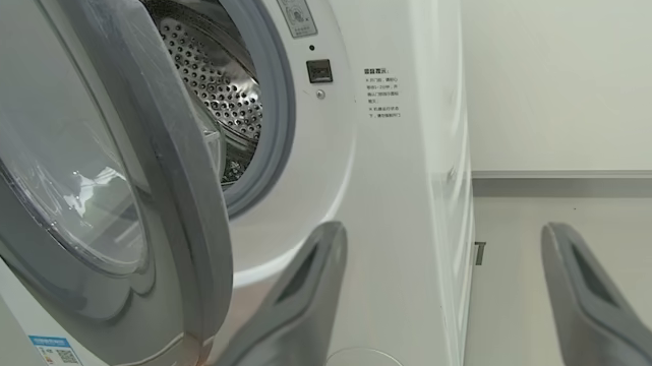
[request] The spot at (383, 34) is it farther from camera than the spot at (397, 227)?
A) No B) Yes
[reply] A
[request] Depth of the spot at (414, 255) from the viewer?
A) 0.495 meters B) 0.310 meters
[reply] A
[request] Please report the distance between the lens and the spot at (131, 146).
A) 0.139 meters B) 1.117 meters C) 0.278 meters D) 0.558 meters
[reply] C
[request] Distance, the spot at (397, 227) to the spot at (130, 56)?
A) 0.570 meters B) 0.294 meters C) 0.152 meters
[reply] B
[request] Looking at this photo, what's the depth of the spot at (165, 94)?
A) 0.459 meters B) 0.269 meters C) 0.158 meters D) 0.783 meters
[reply] B
[request] For this image, determine the depth of the spot at (130, 56).
A) 0.259 meters B) 0.088 meters C) 0.446 meters D) 0.151 meters
[reply] A
[request] How far off is the spot at (165, 94) from the spot at (131, 146)?
A) 0.051 meters B) 0.033 meters
[reply] B
